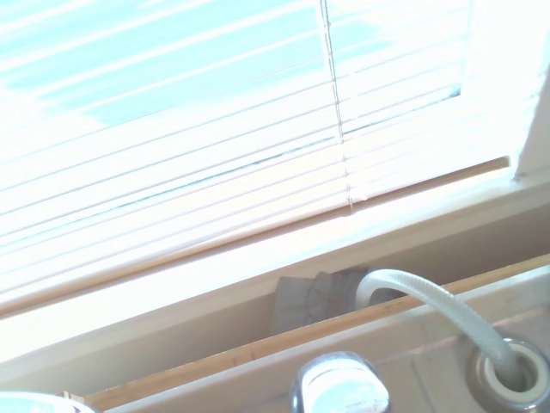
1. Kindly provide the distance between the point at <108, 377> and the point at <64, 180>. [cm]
Approx. 28.3 cm.
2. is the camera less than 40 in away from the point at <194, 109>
Yes.
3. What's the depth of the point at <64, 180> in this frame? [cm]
Approx. 39.4 cm.
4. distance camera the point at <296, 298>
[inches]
Approx. 22.1 in.
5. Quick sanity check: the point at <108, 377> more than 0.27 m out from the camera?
Yes.
